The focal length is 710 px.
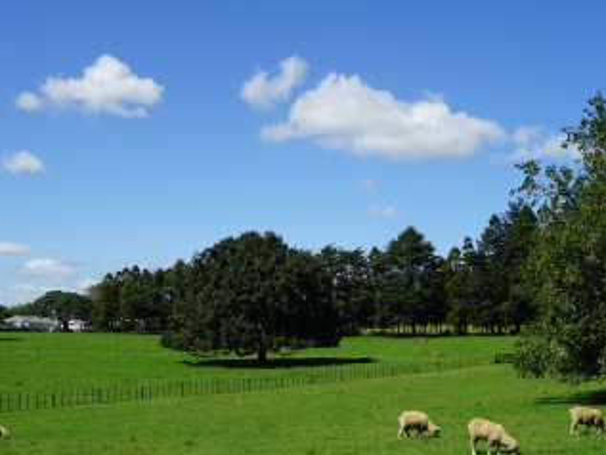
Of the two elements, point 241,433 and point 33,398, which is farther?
point 33,398

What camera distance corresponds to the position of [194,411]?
2119 inches

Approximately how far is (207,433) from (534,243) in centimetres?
2305

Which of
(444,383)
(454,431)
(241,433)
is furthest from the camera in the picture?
(444,383)

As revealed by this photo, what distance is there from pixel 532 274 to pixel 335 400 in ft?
67.8

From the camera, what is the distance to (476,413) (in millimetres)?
41057

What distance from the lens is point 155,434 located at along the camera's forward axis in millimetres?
42216

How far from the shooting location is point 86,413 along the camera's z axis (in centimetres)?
5637

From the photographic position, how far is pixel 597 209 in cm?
3861

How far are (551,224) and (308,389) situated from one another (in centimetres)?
3226

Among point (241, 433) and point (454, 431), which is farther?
point (241, 433)

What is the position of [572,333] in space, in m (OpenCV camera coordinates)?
(14.57, 5.76, 37.60)

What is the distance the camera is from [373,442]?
32.0m

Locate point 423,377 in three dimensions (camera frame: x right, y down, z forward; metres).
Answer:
(12.65, 15.75, 73.28)

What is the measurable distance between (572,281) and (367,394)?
25183mm

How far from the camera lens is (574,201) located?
43.1 meters

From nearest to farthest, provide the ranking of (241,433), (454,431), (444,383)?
1. (454,431)
2. (241,433)
3. (444,383)

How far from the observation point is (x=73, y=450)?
35.6 m

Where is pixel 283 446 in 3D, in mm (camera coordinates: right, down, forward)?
(-862, 10289, 32987)

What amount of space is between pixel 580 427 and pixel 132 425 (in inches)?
1159

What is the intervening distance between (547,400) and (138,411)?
30859mm

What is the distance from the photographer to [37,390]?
2804 inches
